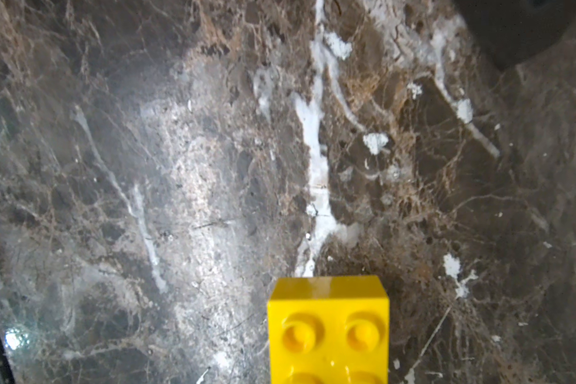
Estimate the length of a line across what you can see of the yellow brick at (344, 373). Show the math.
True span ~ 3.1 cm
Endpoints: (271, 376), (387, 372)
Span in pixels = sqrt((387 - 271)**2 + (376 - 372)**2) = 116 px
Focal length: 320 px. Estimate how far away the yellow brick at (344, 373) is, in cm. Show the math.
Depth = focal length * true span / span in pixels = 320 * 3.1 / 116 = 8.6 cm
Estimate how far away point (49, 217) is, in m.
0.14
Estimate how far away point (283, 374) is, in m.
0.08
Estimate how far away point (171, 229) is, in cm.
14.3
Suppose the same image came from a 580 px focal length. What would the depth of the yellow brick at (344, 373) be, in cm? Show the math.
Depth = focal length * true span / span in pixels = 580 * 3.1 / 116 = 15.5 cm
